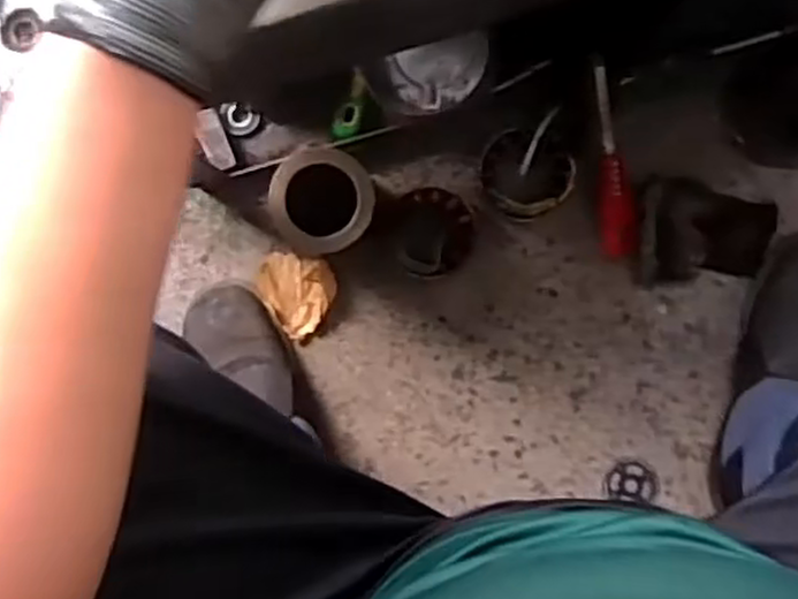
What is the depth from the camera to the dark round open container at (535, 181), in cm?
81.2
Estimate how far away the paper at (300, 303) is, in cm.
82.8
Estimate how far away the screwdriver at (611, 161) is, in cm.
81.1
